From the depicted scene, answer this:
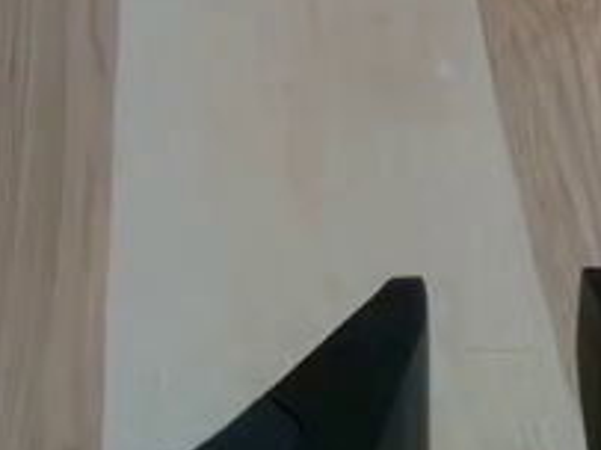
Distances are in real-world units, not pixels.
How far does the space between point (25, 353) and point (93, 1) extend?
8.0 centimetres

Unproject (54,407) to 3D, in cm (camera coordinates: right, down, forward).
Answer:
(-4.2, 3.2, 17.8)

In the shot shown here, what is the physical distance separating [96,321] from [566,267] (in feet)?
0.335

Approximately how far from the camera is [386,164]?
0.704 ft

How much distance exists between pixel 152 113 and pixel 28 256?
0.130ft

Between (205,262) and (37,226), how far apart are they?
0.106 ft

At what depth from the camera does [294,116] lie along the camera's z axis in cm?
21.5

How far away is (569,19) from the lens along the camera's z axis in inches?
9.68

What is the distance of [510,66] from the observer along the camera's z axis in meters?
0.234

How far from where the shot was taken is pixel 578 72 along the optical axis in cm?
23.9

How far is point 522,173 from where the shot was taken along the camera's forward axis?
0.728 ft

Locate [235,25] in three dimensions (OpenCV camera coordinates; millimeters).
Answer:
(-14, -46, 221)

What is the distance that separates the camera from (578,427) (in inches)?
7.80

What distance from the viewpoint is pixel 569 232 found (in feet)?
0.714

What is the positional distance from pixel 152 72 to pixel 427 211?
2.64 inches

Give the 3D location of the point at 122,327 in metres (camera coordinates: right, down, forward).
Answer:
(-0.032, 0.019, 0.187)

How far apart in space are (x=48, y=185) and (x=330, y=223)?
0.057 metres

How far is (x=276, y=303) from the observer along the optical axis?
195mm
